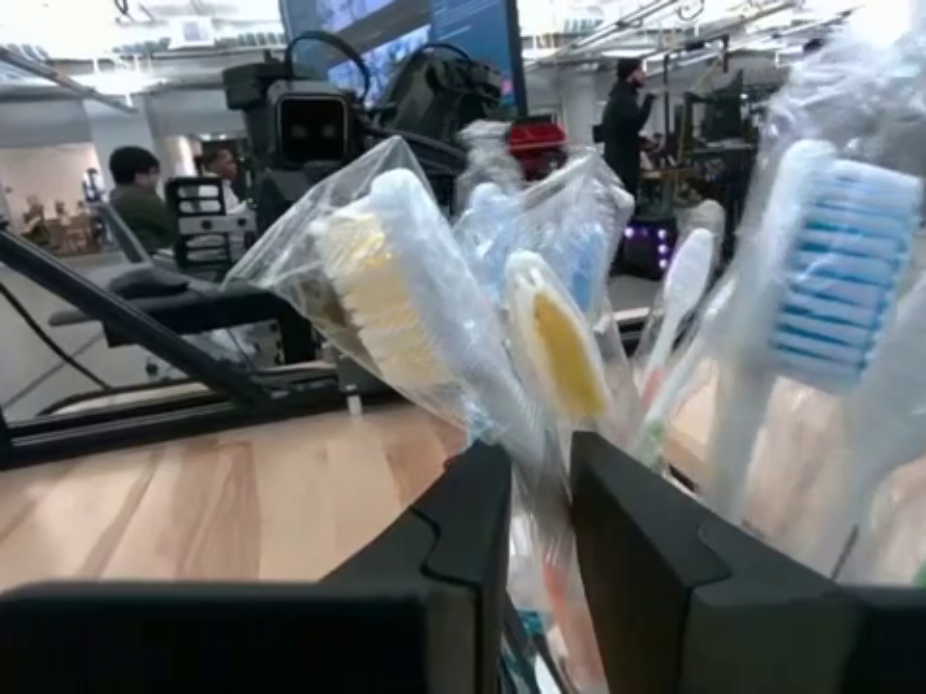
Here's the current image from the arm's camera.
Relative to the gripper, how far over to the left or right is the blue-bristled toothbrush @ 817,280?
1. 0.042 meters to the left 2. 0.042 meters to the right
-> 2
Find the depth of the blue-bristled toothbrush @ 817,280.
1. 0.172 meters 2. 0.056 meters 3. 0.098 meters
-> 3
